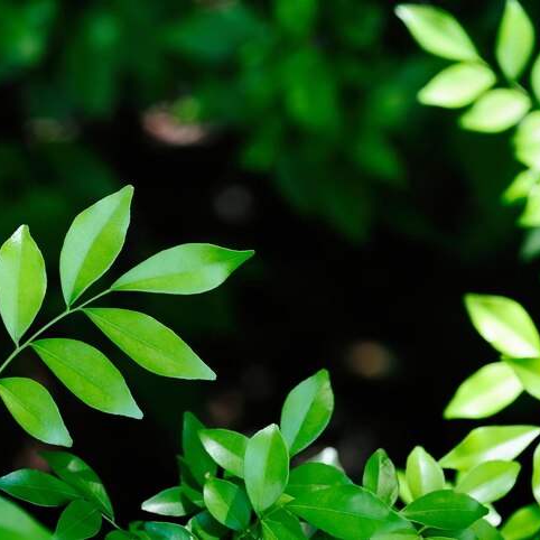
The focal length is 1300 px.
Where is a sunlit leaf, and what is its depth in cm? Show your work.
Location: (19, 281)
Edges: (17, 342), (22, 225)
Size in the image = √((22 − 17)² + (342 − 225)²) = 117 px
Physical size ≈ 3.6 cm
Depth = focal length × physical size / size in the image = 1300 × 3.6 / 117 = 40.0 cm
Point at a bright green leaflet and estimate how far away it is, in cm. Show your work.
Location: (183, 270)
Edges: (112, 284), (252, 254)
Size in the image = √((252 − 112)² + (284 − 254)²) = 143 px
Physical size ≈ 4.4 cm
Depth = focal length × physical size / size in the image = 1300 × 4.4 / 143 = 40.0 cm
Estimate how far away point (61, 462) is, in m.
0.418
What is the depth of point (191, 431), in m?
0.436
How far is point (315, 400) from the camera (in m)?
0.421
